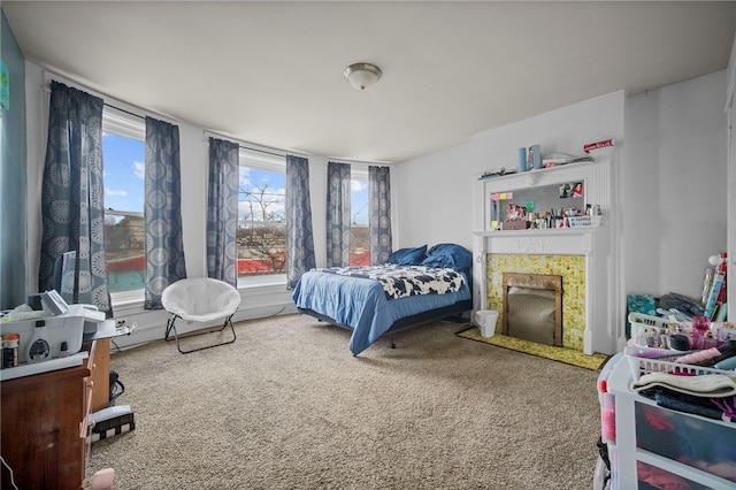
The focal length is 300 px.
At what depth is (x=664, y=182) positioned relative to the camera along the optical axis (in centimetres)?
283

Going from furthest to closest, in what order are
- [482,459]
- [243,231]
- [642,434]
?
[243,231], [482,459], [642,434]

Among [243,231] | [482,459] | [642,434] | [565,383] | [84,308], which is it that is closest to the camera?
[642,434]

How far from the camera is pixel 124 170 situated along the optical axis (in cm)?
343

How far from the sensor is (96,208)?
9.36 feet

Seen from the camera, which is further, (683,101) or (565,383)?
(683,101)

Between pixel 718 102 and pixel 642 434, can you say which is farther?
pixel 718 102

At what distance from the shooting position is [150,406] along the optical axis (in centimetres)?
206

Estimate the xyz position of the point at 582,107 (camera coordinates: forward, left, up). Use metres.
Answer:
(3.09, -2.17, 1.39)

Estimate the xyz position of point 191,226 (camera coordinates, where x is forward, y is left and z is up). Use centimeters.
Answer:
(383, 222, 24)

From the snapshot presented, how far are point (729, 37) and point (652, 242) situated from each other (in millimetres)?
1619

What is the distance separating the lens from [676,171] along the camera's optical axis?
2.77 meters

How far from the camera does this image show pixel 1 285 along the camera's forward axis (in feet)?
6.64

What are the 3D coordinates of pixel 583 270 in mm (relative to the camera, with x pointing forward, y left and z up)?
(3047, -2155, -259)

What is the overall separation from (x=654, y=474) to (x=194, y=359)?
3213 millimetres

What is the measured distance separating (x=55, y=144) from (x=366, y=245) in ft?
13.4

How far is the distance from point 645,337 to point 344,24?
2.35 metres

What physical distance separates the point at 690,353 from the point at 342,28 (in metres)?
2.41

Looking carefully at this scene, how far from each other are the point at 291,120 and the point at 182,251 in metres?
2.01

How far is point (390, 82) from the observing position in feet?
8.84

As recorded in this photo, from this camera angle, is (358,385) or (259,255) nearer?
(358,385)

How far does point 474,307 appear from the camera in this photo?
13.1 ft

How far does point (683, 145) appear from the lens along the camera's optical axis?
8.98ft
